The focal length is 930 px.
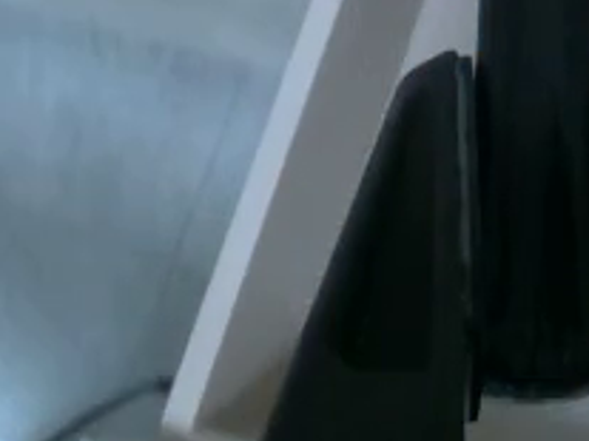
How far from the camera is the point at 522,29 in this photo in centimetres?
13.3

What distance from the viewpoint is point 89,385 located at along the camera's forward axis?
119.5 cm

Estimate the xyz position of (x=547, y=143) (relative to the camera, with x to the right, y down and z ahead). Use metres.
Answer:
(0.036, -0.011, 0.127)

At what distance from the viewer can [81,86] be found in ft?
4.14

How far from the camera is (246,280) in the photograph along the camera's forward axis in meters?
0.54

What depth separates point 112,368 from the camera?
118.7 centimetres

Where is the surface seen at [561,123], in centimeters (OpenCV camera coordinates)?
(3.9, -1.4, 12.9)

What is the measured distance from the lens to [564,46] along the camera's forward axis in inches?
5.19

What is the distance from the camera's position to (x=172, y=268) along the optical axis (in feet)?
3.87

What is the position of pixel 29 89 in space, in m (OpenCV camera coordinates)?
(-0.339, -0.176, 1.288)

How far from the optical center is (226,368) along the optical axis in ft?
1.80

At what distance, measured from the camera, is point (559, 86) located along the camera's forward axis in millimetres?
131
